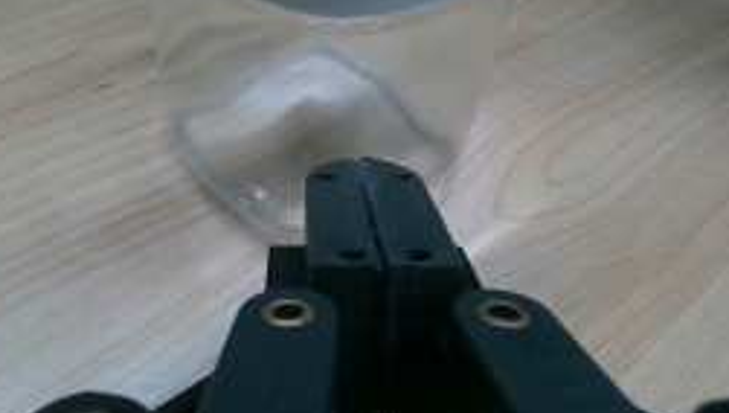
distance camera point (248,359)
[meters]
0.065 m

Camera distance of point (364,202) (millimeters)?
109 mm

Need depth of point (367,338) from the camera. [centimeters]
8.6 cm

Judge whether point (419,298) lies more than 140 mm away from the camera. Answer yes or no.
no

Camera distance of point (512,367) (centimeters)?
6.6 cm

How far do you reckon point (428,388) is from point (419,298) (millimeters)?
13 mm

